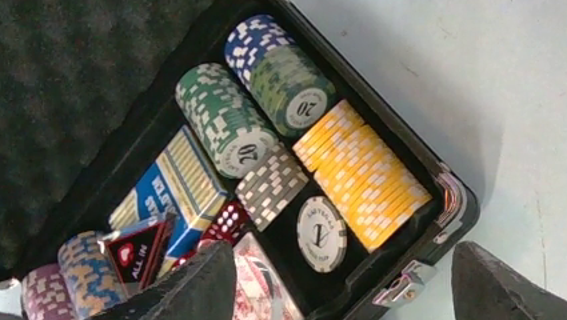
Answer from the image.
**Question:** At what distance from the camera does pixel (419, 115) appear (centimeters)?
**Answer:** 30.8 centimeters

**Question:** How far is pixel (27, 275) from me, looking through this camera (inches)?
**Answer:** 16.5 inches

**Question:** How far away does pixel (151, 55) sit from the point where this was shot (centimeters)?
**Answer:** 38.8 centimeters

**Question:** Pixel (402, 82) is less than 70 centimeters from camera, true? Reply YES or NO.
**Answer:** YES

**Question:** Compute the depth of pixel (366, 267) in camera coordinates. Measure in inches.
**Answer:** 10.1 inches

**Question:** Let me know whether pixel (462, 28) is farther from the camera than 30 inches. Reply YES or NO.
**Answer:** NO

